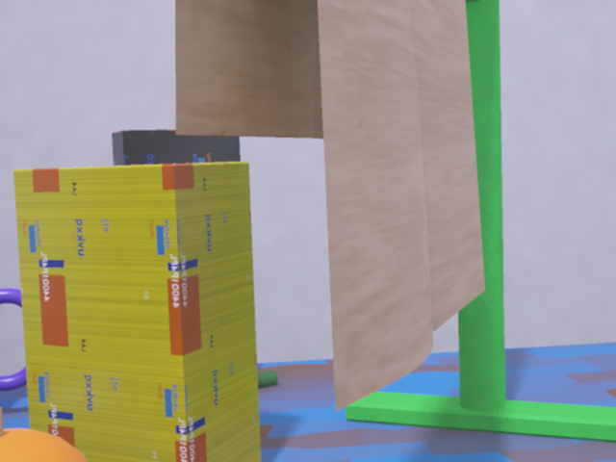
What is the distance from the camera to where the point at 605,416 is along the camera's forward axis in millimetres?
467

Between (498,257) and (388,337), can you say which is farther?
(498,257)

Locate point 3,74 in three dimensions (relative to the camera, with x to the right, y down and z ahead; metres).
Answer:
(-1.130, -0.580, 3.128)

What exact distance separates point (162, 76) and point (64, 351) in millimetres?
2710

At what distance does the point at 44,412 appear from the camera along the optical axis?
0.394 meters

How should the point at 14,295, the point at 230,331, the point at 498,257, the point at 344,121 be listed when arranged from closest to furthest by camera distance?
the point at 344,121
the point at 230,331
the point at 498,257
the point at 14,295

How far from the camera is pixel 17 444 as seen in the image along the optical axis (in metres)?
0.296

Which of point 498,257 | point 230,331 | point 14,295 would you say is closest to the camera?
point 230,331

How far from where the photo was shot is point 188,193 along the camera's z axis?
0.361 meters

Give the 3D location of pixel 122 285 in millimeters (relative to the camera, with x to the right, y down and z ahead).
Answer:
(-81, 24, 368)

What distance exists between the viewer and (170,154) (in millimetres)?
581

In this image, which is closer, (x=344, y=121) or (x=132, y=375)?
(x=344, y=121)

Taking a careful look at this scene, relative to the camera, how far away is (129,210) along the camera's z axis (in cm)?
36.3

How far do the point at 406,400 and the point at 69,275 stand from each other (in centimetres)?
22.7

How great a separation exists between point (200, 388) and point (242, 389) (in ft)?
0.124

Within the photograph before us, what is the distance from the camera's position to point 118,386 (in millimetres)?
374

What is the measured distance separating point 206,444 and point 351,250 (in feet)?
0.680

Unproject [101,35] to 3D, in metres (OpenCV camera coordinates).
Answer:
(-0.742, -0.704, 3.031)

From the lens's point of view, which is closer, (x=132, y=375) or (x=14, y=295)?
(x=132, y=375)

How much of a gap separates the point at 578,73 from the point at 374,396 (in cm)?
240.1

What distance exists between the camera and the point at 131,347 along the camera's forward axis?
0.369 m

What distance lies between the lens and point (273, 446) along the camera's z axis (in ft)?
1.550

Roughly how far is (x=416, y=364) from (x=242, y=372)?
0.623 ft
